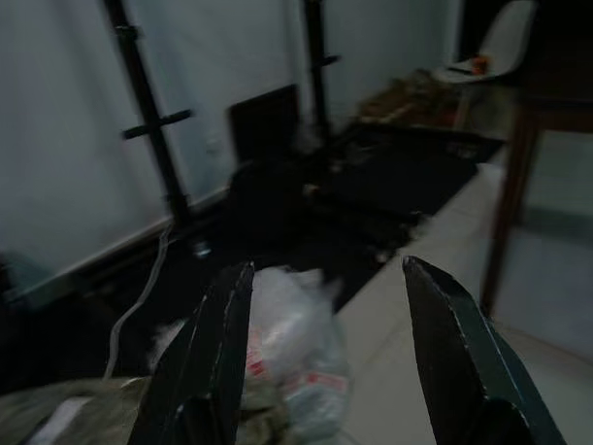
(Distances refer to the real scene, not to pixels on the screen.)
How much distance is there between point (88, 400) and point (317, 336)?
56.0 centimetres

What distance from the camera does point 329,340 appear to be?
3.556 ft

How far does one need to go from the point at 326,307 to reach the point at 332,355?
129 millimetres

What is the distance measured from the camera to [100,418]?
0.569 metres

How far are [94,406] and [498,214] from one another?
90.5cm

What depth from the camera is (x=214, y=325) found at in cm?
8.0

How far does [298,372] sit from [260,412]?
291 mm

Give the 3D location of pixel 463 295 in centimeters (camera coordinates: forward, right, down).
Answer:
(8.8, 3.7, 1.6)

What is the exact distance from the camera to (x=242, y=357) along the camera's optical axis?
88 mm

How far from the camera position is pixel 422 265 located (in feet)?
0.337

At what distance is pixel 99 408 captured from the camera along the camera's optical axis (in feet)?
1.908

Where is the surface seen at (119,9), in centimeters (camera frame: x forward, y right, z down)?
(121.6, -54.3, -65.6)

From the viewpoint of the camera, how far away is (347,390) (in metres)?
0.991

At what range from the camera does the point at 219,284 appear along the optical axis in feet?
0.311

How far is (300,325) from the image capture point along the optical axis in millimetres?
974

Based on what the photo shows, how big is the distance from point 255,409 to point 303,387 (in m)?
0.274

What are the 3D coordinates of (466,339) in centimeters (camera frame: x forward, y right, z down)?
(7.8, 3.3, 2.3)
